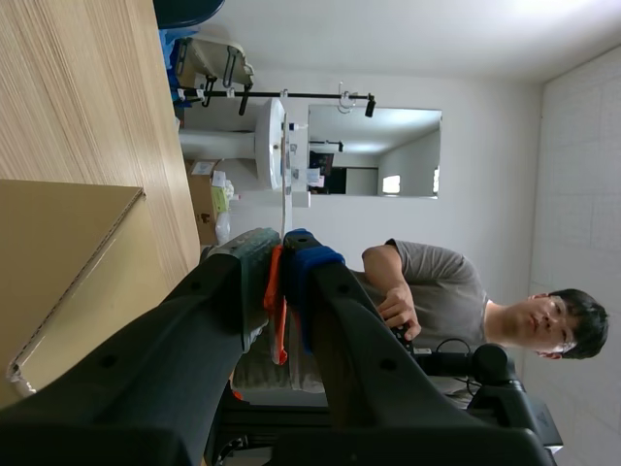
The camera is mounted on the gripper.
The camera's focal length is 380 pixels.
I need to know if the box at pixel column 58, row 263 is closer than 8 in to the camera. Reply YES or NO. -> YES
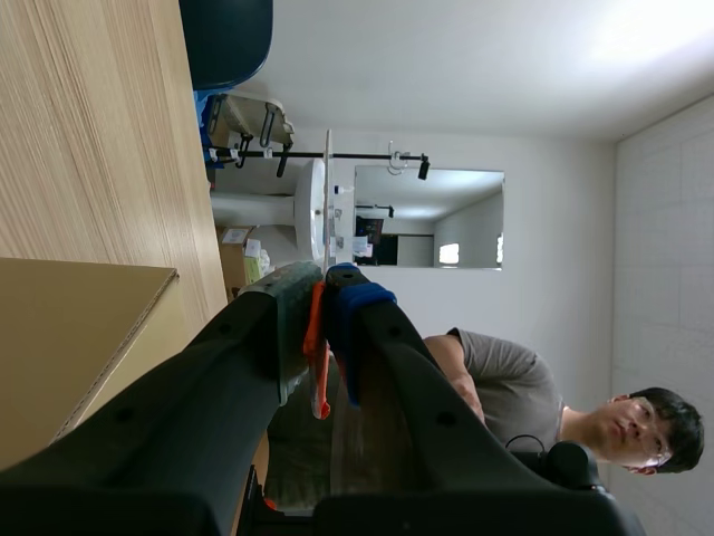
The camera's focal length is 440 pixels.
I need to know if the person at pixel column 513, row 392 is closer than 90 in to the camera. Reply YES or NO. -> YES
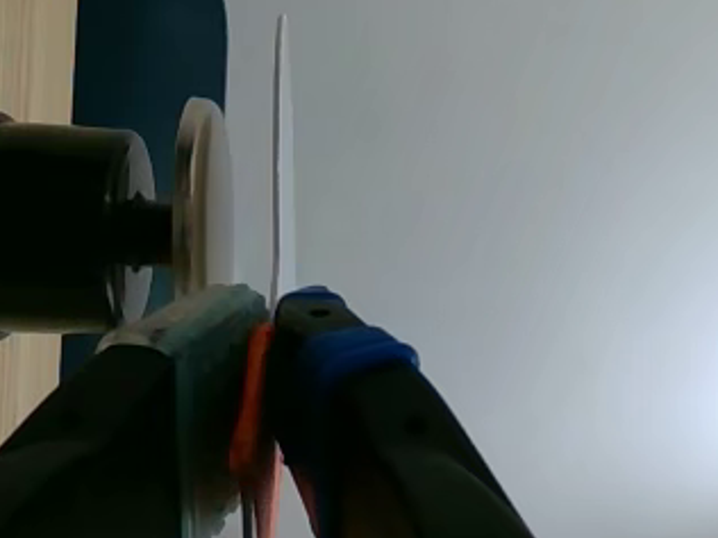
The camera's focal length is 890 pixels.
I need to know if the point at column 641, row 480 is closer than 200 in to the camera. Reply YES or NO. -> YES
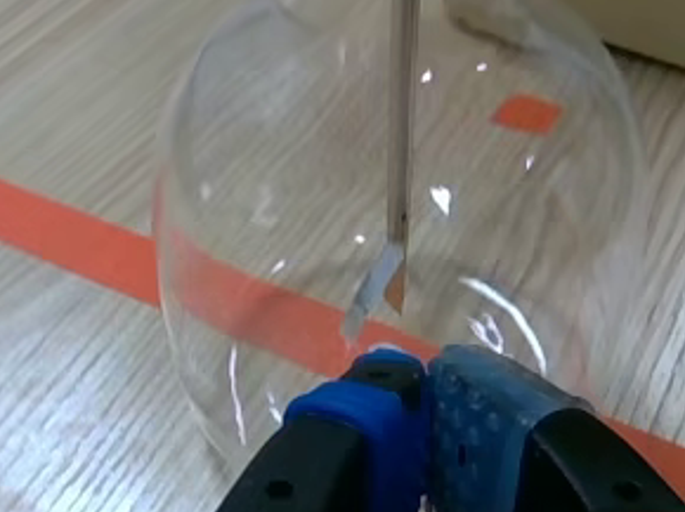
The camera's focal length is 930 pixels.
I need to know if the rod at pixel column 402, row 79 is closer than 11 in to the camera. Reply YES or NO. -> YES
